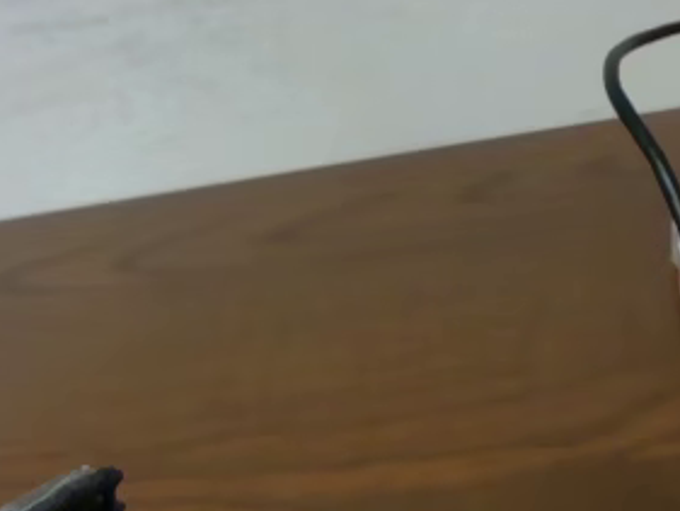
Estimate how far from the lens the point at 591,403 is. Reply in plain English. Maybe 13.2 in.
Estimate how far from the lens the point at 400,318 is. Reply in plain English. Maybe 16.9 in.
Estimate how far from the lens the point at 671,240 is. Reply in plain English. Maybe 16.8 in.
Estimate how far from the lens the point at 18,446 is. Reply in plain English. Maybe 16.6 in.
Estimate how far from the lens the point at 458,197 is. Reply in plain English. Maybe 21.1 in.
